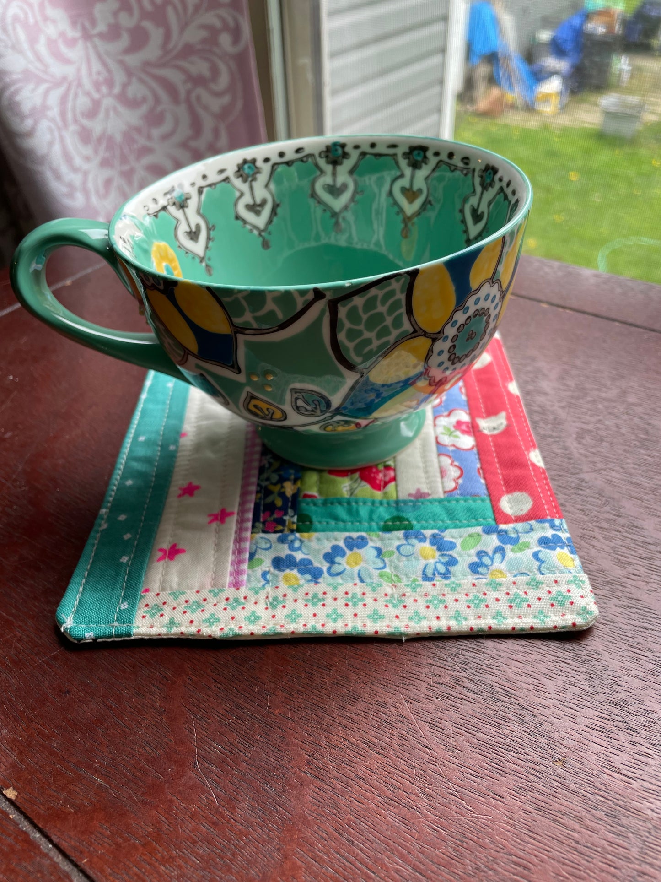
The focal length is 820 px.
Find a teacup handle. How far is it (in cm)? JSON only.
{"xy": [62, 316], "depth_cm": 23.5}
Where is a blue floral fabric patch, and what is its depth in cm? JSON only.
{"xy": [414, 555], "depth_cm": 22.0}
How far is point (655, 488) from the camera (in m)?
0.23
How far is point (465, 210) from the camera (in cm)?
25.9
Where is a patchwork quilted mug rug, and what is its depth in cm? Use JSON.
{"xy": [330, 530], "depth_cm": 23.0}
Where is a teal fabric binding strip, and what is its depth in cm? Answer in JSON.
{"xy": [126, 519], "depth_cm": 24.0}
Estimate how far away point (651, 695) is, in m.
0.19
